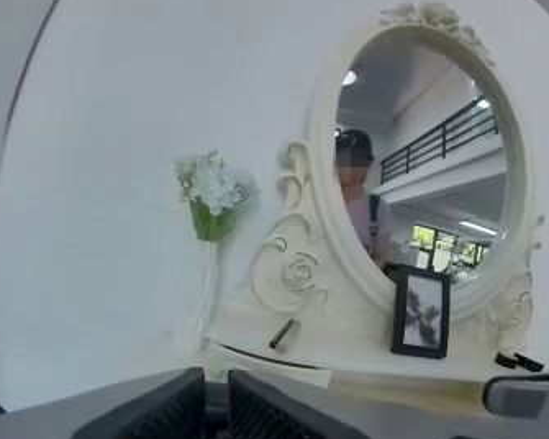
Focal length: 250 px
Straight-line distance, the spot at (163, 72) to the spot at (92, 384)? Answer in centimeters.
~82.8 cm.
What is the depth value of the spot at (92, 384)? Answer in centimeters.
~44.6 cm.
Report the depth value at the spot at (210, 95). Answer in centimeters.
~50.1 cm.
